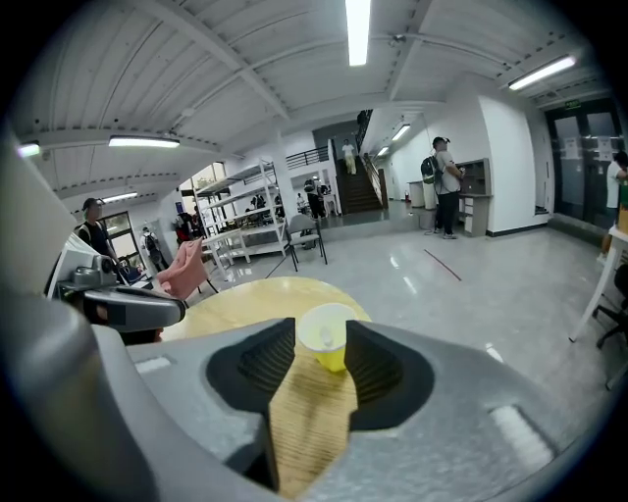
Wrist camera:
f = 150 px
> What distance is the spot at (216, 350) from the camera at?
Depth: 4 cm.
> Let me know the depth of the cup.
15 cm.
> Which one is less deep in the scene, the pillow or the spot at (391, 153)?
I don't see any pillow in this image.
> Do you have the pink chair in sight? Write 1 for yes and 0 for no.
1
